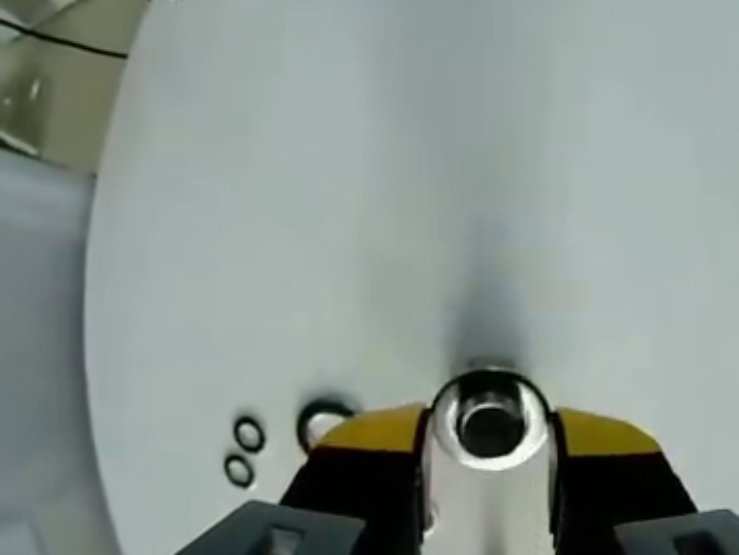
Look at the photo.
Has the large bolt at (488, 421) got more than 0.2 m of space between it and the camera?

nope

how far the large bolt at (488, 421) from the spot at (137, 374)

0.20 m

How far apart are the spot at (337, 399) and the spot at (364, 139) in real space, point to point?

0.12 m

Estimate, in the real 3D scene, the distance from the spot at (550, 110) to the spot at (407, 335).

0.12 m

For this photo, is the spot at (364, 139) or the spot at (709, 324) closer to the camera?

the spot at (709, 324)

